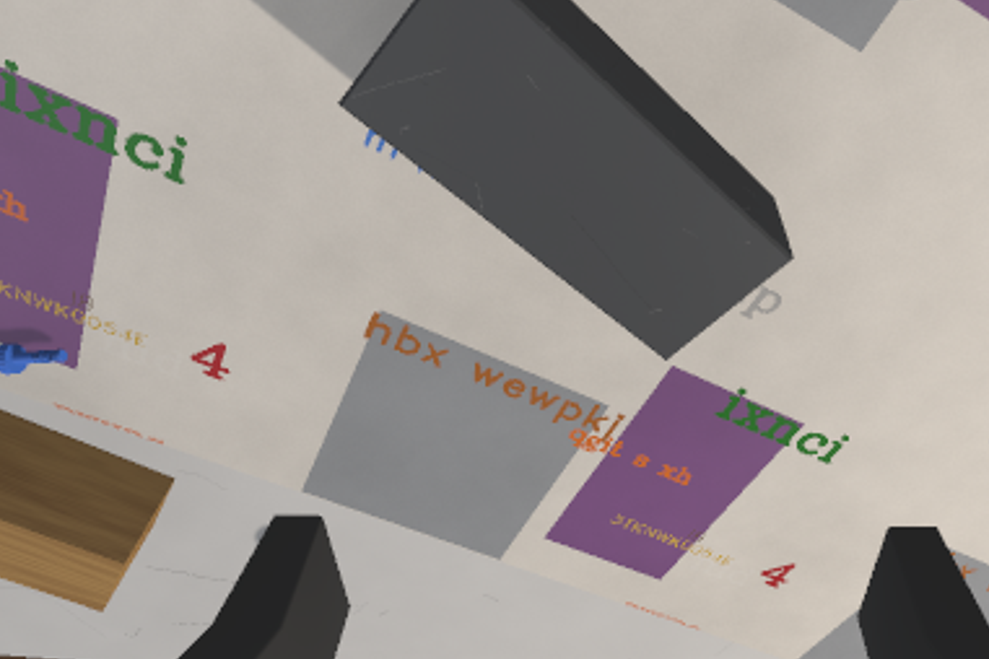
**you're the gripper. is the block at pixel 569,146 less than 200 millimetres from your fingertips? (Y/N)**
Y

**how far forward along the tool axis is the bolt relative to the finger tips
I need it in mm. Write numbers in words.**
One hundred twenty-two millimetres

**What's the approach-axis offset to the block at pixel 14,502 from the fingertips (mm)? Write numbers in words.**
Ninety-seven millimetres

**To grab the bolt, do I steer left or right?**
Left

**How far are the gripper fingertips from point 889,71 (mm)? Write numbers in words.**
One hundred forty-eight millimetres

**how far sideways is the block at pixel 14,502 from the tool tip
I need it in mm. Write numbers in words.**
Left: one hundred eighty-seven millimetres

